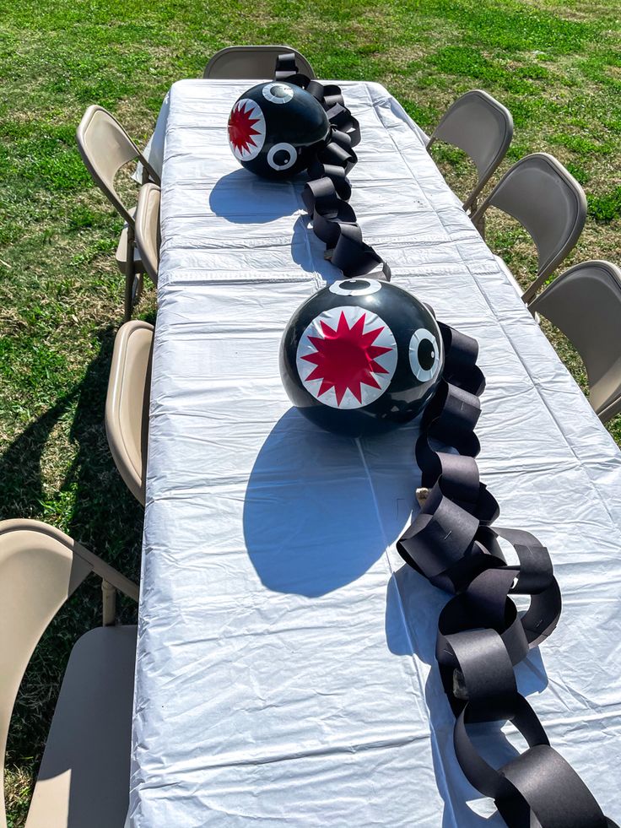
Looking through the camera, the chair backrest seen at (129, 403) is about one hundred forty-seven centimetres away.
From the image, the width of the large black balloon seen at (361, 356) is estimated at twenty-four centimetres.
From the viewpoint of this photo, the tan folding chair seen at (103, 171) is two hundred nine centimetres away.
